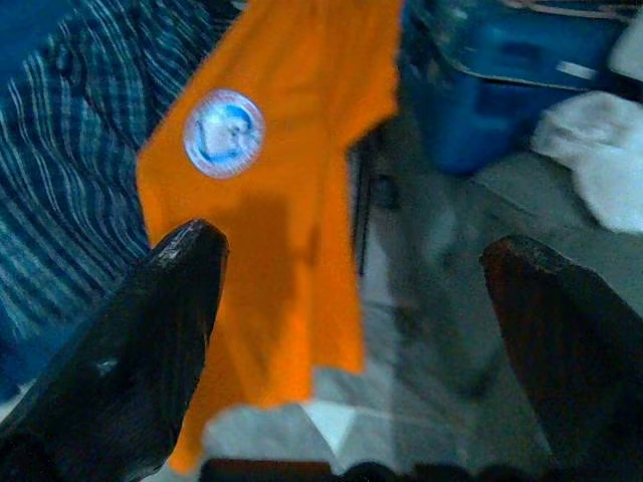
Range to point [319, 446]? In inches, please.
Its depth is about 30.5 in.

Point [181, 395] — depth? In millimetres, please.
I'd estimate 78 mm.

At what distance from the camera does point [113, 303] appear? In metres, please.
I'd say 0.068 m.

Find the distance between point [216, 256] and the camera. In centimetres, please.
Point [216, 256] sits about 9.2 cm away.

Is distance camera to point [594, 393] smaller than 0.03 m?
no

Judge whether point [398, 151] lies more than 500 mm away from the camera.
yes

